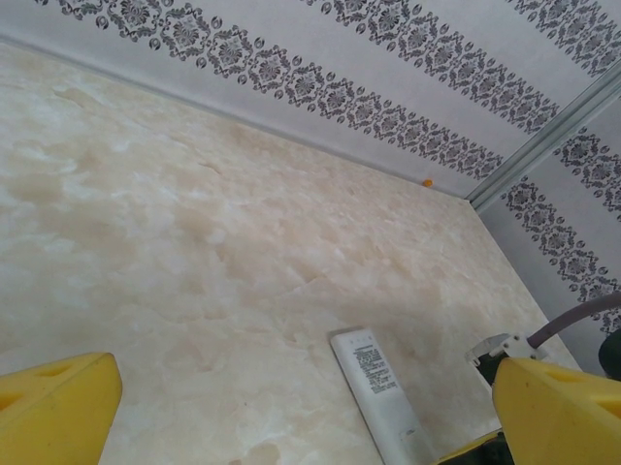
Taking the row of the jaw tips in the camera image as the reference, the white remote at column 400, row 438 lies below it.
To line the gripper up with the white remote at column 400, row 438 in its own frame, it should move 3.1 in to the right and 8.6 in down.
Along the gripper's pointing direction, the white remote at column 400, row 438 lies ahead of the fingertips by 5.5 in.
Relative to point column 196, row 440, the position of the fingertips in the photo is higher.
